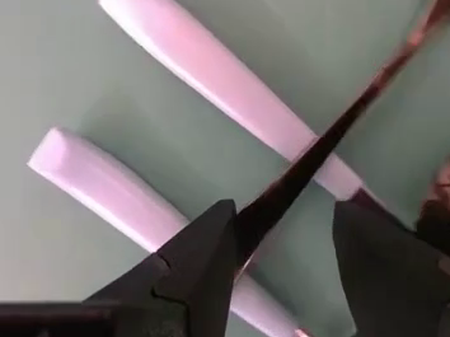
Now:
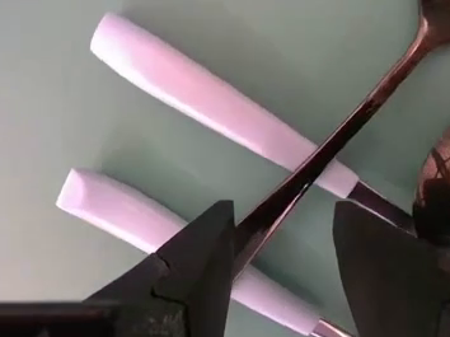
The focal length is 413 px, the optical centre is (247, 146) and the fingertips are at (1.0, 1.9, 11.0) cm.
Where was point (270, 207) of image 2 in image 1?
[266, 203]
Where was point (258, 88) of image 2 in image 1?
[262, 64]
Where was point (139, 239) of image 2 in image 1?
[116, 217]
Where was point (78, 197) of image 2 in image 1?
[54, 160]
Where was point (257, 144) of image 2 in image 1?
[256, 125]
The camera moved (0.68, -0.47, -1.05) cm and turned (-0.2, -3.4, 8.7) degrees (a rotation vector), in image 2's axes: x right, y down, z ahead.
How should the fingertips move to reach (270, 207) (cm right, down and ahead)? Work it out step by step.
In image 1: (266, 203)
Lens distortion: small
Corrected for the turn = (266, 203) rotated by (0.2, 3.4, -8.7) degrees = (299, 196)
Parallax in x = 299 - 270 = 29 px
Pixels from centre = 299 - 247 = 52 px
Depth = (focal length × move right - pixels from centre × move ahead) / parallax = (413 × 0.68 - 52 × (-1.05)) / 29 = (280.84 - (-54.6)) / 29 = 335.44 / 29 = 11.6 cm
Right of the camera = (x - centre x) × depth / focal length = (270 - 247) × 11.6 / 413 = 0.6 cm
Down from the camera = (y - centre y) × depth / focal length = (207 - 146) × 11.6 / 413 = 1.7 cm
From the fingertips = (right, down, depth) - fingertips = (0.6, 1.7, 11.6) - (1.0, 1.9, 11.0) = (-0.4, -0.2, 0.6) cm
Between the fingers? maybe
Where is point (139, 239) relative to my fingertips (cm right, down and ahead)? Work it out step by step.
In image 1: (116, 217)
Lens distortion: small
Corrected for the turn = (116, 217) rotated by (0.2, 3.4, -8.7) degrees = (154, 231)
Parallax in x = 154 - 139 = 15 px
Pixels from centre = 154 - 247 = -93 px
Depth = (focal length × move right - pixels from centre × move ahead) / parallax = (413 × 0.68 - (-93) × (-1.05)) / 15 = (280.84 - 97.65) / 15 = 183.19 / 15 = 12.2 cm
Right of the camera = (x - centre x) × depth / focal length = (139 - 247) × 12.2 / 413 = -3.2 cm
Down from the camera = (y - centre y) × depth / focal length = (239 - 146) × 12.2 / 413 = 2.7 cm
From the fingertips = (right, down, depth) - fingertips = (-3.2, 2.7, 12.2) - (1.0, 1.9, 11.0) = (-4.2, 0.8, 1.2) cm
Between the fingers? maybe
